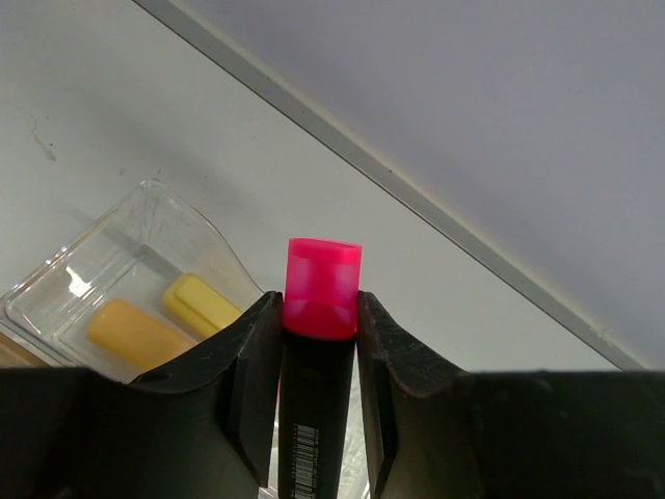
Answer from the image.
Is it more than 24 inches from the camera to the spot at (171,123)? No.
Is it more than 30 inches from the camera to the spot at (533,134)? No.
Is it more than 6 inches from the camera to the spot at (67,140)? Yes.
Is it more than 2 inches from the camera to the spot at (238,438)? Yes.
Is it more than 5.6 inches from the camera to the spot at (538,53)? Yes.
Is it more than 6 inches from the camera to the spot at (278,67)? Yes.
